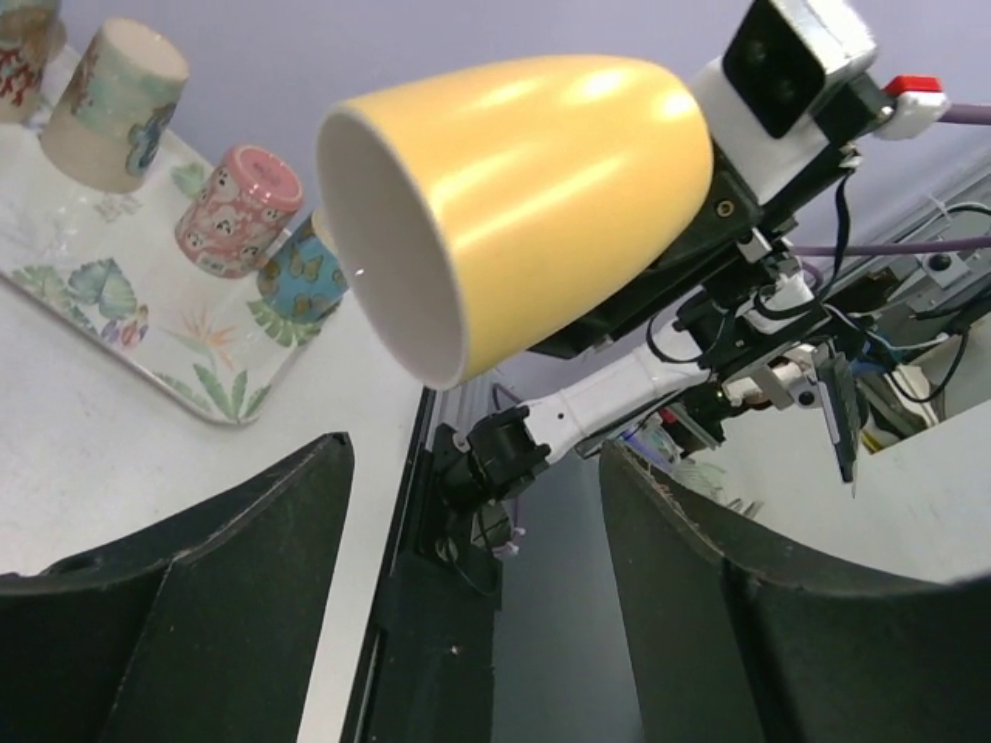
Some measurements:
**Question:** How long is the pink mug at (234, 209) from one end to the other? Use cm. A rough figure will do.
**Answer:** Roughly 14 cm

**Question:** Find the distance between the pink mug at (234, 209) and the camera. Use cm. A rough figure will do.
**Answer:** Roughly 59 cm

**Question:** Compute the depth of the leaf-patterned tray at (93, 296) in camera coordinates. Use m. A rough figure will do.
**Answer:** Roughly 0.53 m

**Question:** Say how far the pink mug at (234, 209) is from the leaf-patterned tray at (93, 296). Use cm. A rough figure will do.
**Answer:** Roughly 15 cm

